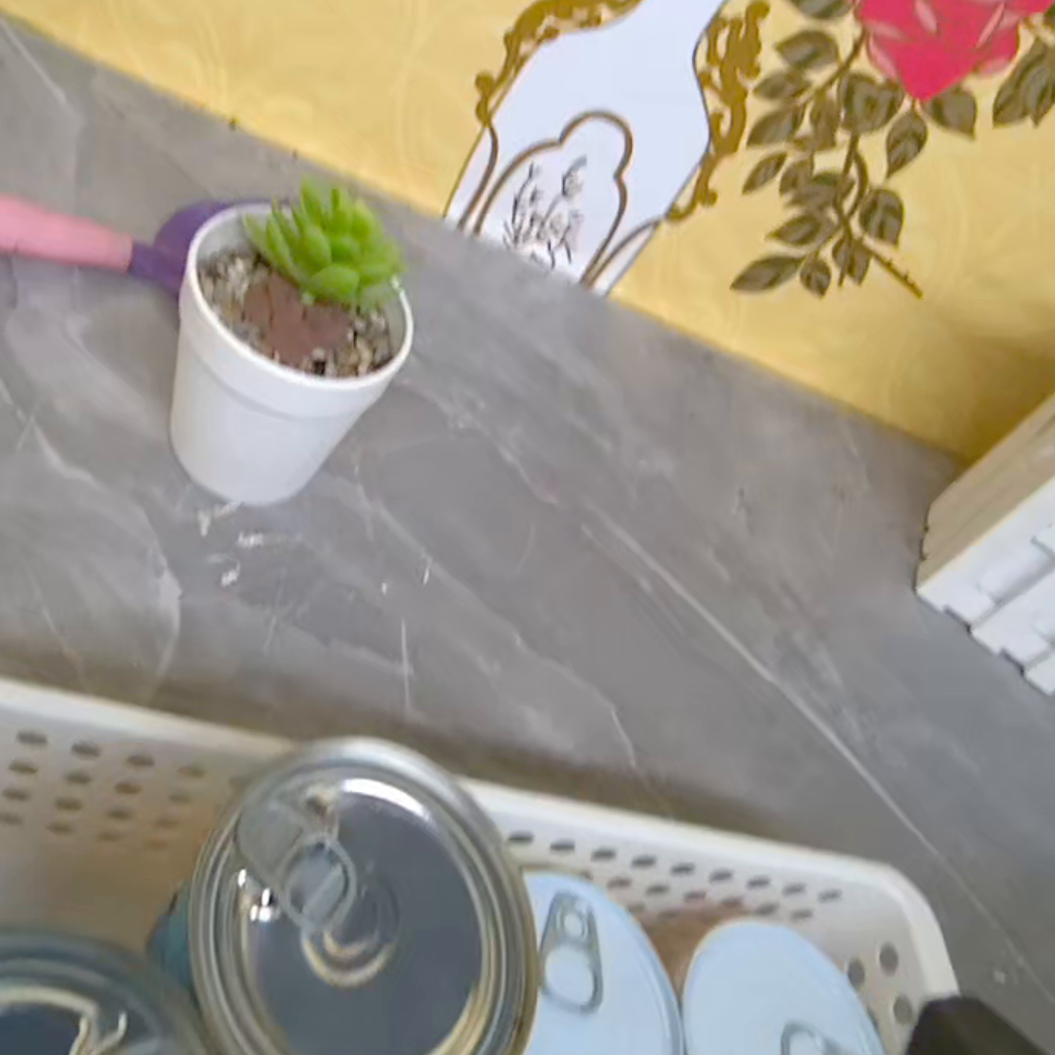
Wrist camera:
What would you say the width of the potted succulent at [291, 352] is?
3.5 in
